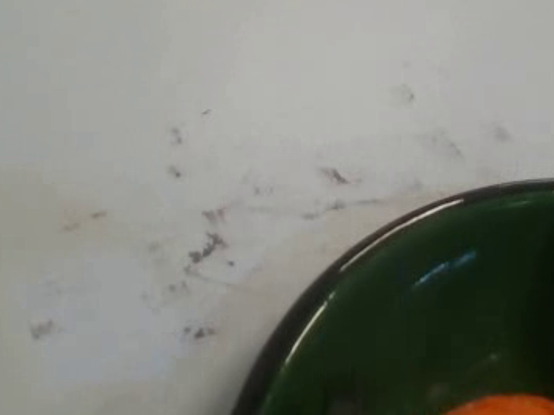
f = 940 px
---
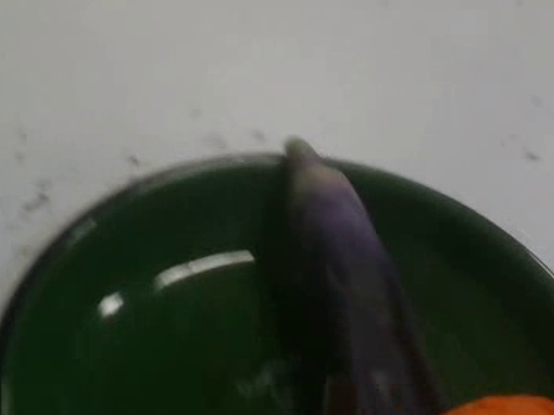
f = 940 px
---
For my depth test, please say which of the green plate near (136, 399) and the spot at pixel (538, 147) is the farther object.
spot at pixel (538, 147)
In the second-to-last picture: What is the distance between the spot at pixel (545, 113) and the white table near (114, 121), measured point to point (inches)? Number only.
5.7
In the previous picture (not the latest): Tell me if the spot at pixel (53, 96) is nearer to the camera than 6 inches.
no
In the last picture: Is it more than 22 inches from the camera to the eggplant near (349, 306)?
no
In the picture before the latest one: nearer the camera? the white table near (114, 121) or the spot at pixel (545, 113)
white table near (114, 121)
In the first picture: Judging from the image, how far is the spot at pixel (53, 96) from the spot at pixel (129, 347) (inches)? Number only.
3.4
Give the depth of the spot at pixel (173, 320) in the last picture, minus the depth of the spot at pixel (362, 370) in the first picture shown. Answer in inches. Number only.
5.5
